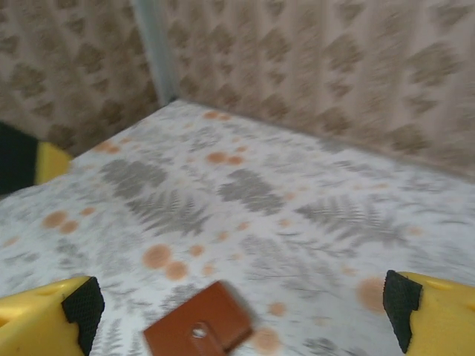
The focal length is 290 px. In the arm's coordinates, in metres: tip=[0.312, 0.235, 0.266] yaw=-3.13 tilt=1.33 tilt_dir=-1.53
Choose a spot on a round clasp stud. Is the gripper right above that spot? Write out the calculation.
Round clasp stud: at (197, 333)
Where the gripper would land: below the picture
Error right in the picture: about -0.069 m
Error up in the picture: about 0.086 m
Picture right, in the arm's axes = (cos(yaw), sin(yaw)) = (cos(-3.13), sin(-3.13)) = (-1.000, -0.012)
Picture up, in the arm's axes = (-sin(yaw), cos(yaw)) = (0.012, -1.000)
Move = error right * picture right + error up * picture up = -0.069 * (-1.000, -0.012) + 0.086 * (0.012, -1.000) = (0.070, -0.085) m
New position = tip + move = (0.312, 0.235) + (0.070, -0.085) = (0.382, 0.150) m
Length of the move = sqrt(0.070^2 + (-0.085)^2) = 0.110 m
Lined up (within 0.02 m)? 0.110 >= 0.02, so no
